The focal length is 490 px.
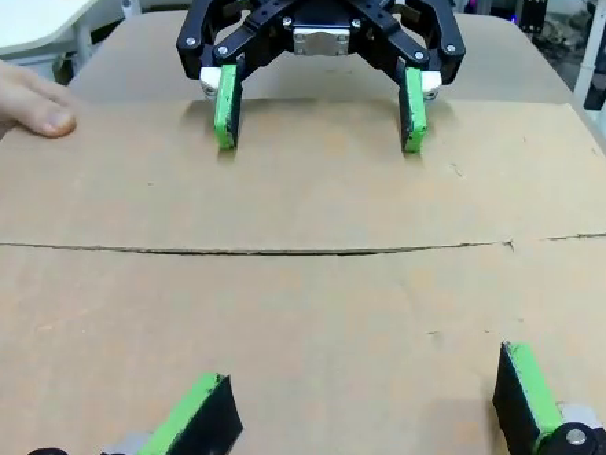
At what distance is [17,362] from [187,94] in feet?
1.201

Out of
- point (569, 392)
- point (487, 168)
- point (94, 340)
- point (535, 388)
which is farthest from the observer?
point (487, 168)

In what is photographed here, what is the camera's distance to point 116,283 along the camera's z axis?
21.8cm

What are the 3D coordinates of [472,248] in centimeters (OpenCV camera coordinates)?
(7.7, 0.9, 21.8)

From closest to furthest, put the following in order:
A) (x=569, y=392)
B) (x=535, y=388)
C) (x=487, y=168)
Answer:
(x=535, y=388) → (x=569, y=392) → (x=487, y=168)

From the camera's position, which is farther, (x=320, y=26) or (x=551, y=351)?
(x=320, y=26)

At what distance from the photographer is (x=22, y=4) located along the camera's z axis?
0.839 m

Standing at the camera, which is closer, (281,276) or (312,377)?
(312,377)

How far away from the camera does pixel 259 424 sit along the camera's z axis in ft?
0.546

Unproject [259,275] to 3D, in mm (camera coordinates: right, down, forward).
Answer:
(-19, 21, 216)

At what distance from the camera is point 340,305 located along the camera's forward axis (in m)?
0.203

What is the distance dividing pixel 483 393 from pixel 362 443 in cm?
4.8

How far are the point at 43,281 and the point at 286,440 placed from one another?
0.463 feet

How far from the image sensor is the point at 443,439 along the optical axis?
0.156m

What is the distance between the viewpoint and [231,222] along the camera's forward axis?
236 mm

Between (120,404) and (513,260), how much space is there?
0.179m

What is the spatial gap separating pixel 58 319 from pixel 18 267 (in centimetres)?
4.2

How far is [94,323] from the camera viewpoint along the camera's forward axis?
203 mm

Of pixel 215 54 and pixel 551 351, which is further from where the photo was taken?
pixel 215 54

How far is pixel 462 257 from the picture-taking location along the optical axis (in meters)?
0.215

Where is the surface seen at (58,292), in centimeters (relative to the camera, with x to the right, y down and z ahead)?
(-11.6, 3.0, 21.5)

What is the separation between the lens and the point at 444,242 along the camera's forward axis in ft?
0.728

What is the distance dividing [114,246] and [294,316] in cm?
9.8
